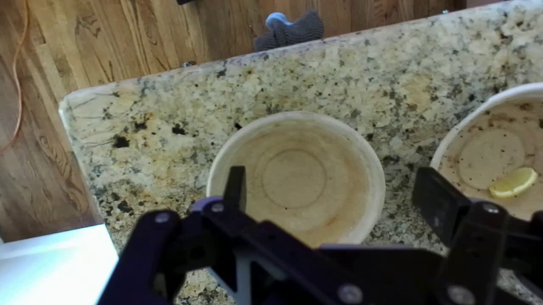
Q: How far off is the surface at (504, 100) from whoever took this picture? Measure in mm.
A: 326 millimeters, roughly.
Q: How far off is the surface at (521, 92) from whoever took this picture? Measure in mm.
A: 321 millimeters, roughly.
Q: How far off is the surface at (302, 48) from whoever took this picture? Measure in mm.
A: 370 millimeters, roughly.
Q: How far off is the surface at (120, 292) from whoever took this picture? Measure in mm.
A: 76 millimeters, roughly.
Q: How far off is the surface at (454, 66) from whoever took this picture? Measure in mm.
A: 370 millimeters, roughly.
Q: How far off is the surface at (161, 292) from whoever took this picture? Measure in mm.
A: 83 millimeters, roughly.
